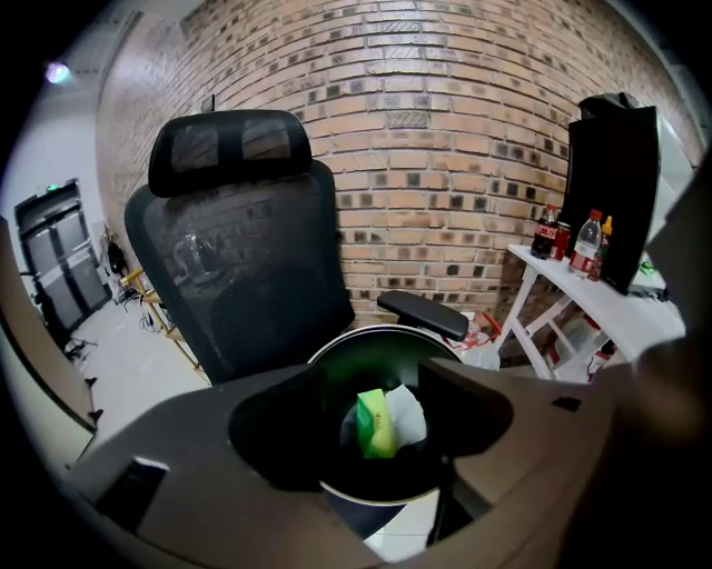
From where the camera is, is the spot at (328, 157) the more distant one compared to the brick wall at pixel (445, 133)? Yes
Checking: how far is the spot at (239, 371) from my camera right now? ~0.303 metres
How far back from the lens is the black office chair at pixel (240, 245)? ~0.320 metres
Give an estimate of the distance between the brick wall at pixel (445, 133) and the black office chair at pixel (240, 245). ~0.614 metres
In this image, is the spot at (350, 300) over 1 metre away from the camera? No
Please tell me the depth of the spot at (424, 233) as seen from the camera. ~0.527 metres
